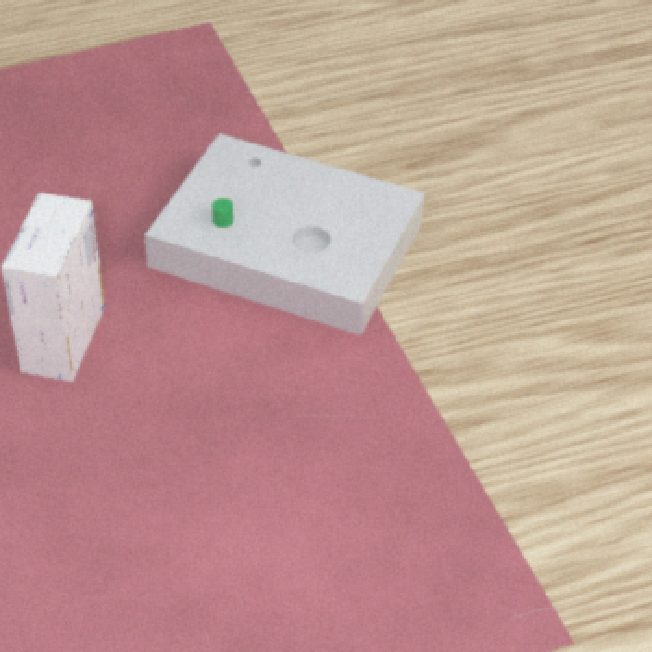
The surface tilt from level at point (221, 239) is 0°.
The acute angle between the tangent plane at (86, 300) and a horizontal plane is 90°.
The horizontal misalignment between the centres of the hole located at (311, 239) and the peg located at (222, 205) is 3.9 cm.
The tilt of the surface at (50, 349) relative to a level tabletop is 90°.
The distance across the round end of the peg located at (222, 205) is 0.9 cm.
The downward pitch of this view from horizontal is 47°.
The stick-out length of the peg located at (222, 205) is 0.9 cm.
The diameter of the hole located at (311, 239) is 1.6 cm.
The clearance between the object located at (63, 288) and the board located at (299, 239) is 3.0 cm.
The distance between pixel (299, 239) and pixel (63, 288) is 11.6 cm.
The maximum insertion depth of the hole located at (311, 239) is 0.6 cm.
